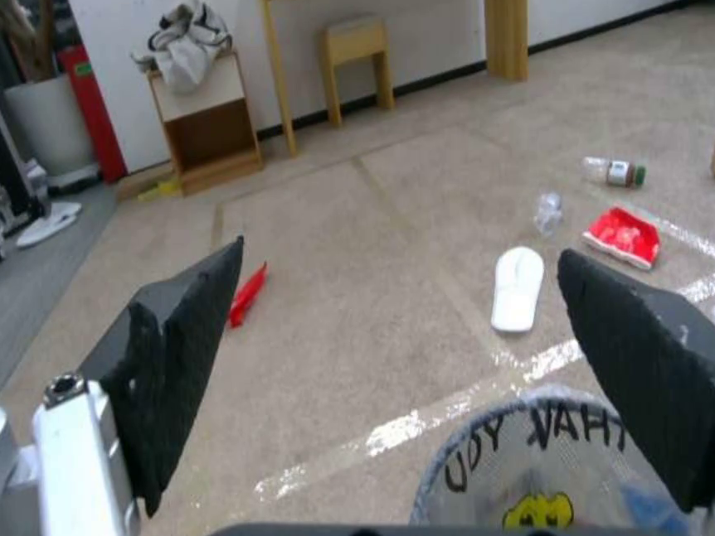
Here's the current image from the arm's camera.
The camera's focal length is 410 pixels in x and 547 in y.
Question: If I'm looking through this camera, how far away is point (273,127)? [feet]
Answer: 8.0

Question: If I'm looking through this camera, how far away is point (435,52)? [feet]
Answer: 8.5

Question: If I'm looking through this camera, how far away is point (156,185)? [feet]
Answer: 6.9

Question: If I'm looking through this camera, how far away is point (79,335)? [feet]
Answer: 3.9

Question: If I'm looking through this camera, how far away is point (82,132)? [feet]
Answer: 7.9

Question: If I'm looking through this camera, how far away is point (277,464)? [feet]
Answer: 2.4

